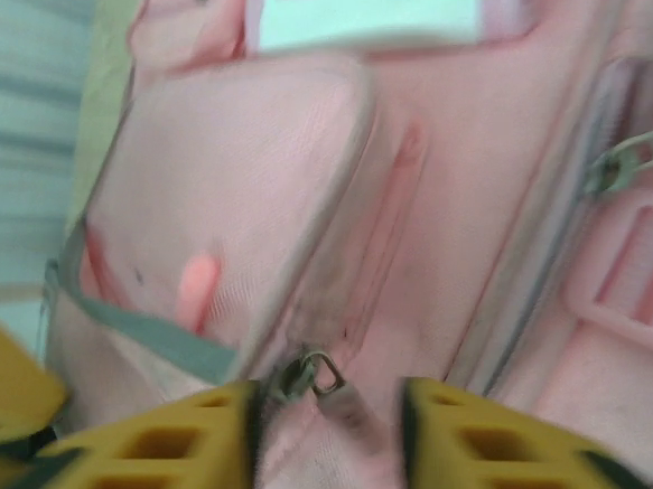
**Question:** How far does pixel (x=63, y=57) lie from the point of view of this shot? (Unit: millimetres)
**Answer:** 590 millimetres

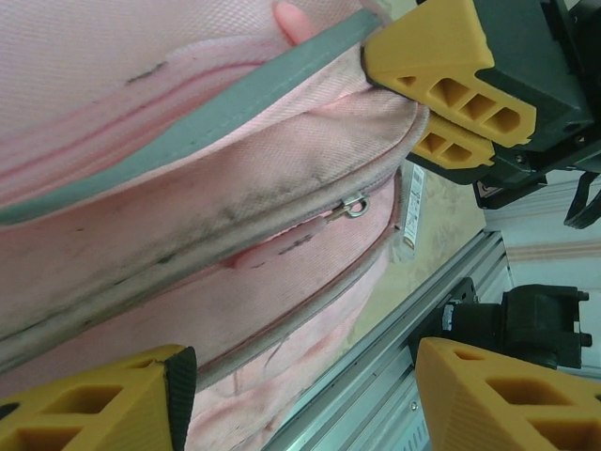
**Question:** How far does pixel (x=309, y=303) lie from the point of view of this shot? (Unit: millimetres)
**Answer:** 122 millimetres

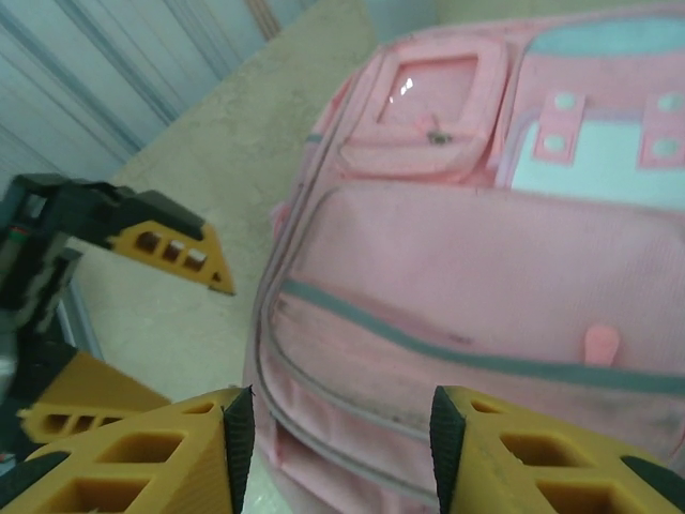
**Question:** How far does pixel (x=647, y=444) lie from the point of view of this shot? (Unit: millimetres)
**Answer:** 175 millimetres

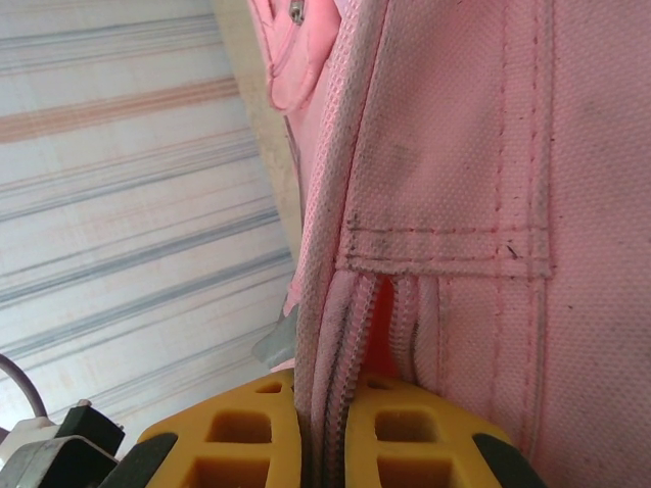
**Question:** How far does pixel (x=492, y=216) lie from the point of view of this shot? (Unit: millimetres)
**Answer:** 69 millimetres

